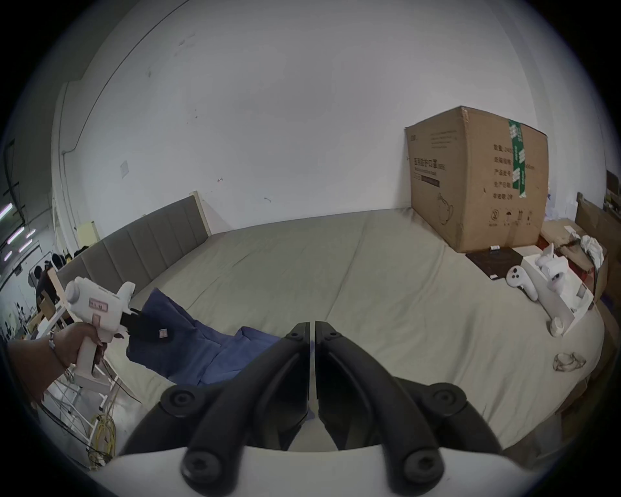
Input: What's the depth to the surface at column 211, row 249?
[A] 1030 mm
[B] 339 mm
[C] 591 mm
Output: A
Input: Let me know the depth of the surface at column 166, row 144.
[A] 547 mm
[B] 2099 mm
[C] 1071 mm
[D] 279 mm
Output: C
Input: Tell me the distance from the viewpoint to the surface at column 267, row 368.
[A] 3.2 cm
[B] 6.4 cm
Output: B
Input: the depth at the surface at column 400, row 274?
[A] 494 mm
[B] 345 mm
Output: A
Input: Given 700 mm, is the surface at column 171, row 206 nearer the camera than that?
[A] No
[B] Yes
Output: A
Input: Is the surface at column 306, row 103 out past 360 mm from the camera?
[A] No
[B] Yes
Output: B
